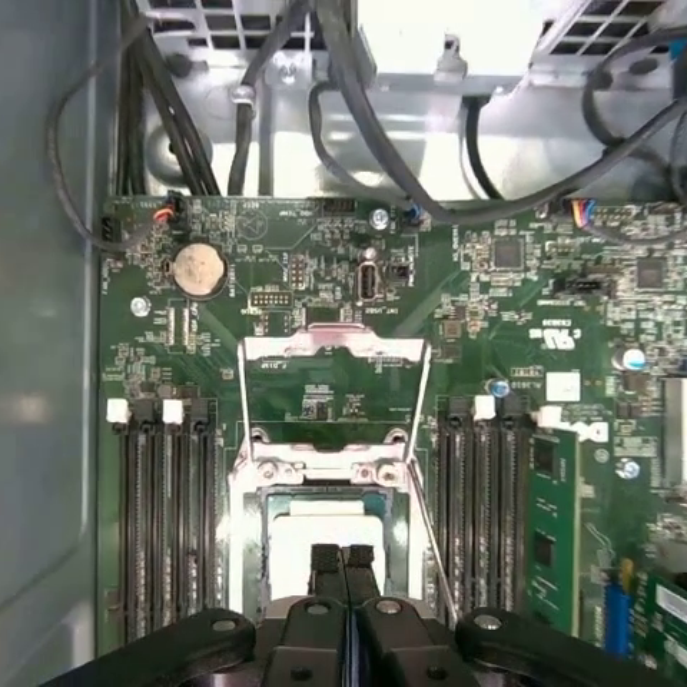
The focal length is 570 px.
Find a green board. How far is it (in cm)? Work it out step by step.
Pixel: (524, 301)
Edge pixels: (100, 425), (661, 425)
Apparent size = 661 - 100 = 561 px
True size ≈ 22.3 cm
Depth = focal length · true size / apparent size = 570 · 22.3 / 561 = 22.7 cm
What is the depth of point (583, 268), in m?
0.227
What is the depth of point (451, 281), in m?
0.226
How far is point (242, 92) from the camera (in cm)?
23.7
